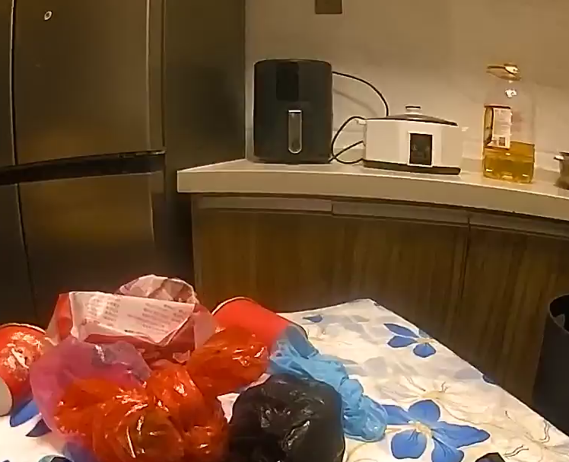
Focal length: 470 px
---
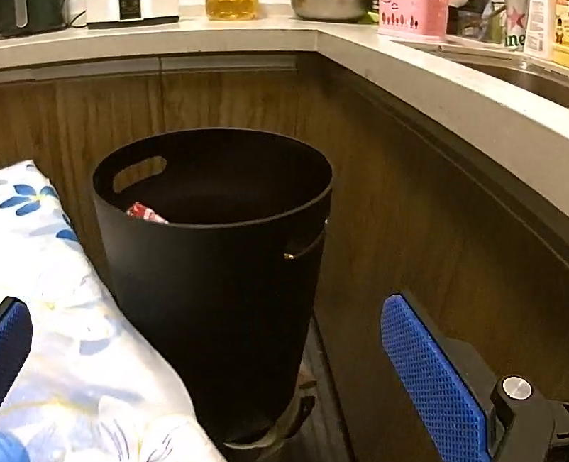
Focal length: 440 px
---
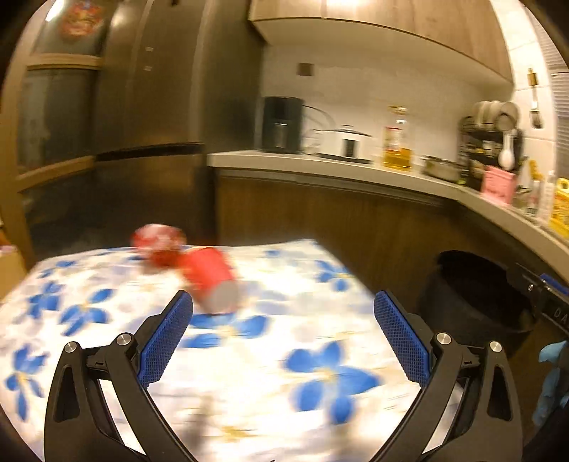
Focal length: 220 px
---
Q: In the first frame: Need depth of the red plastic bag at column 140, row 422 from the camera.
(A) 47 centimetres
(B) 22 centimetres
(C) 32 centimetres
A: B
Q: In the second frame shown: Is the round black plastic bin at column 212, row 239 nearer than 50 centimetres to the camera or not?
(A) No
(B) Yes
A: B
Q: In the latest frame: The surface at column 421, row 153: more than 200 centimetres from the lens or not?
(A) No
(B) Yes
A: A
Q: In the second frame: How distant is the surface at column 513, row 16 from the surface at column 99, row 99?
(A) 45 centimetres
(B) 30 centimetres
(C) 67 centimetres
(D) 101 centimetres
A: D
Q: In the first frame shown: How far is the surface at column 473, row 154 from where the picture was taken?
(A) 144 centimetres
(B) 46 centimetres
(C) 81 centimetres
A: A
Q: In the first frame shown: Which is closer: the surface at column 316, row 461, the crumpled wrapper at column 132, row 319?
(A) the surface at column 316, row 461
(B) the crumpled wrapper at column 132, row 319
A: A
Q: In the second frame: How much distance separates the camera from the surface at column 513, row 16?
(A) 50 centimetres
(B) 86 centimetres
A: B
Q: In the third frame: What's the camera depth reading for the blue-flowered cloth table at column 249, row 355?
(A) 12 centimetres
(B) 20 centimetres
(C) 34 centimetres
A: B
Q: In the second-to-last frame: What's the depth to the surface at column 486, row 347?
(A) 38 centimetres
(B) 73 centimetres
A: A
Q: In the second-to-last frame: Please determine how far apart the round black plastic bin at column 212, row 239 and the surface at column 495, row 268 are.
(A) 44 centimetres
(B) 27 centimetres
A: B
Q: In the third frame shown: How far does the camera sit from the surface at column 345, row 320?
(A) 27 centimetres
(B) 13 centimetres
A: A
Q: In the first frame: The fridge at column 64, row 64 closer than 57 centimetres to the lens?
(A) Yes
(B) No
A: B
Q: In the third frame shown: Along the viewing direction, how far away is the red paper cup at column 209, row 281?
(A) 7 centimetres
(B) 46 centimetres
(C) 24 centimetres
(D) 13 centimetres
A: C
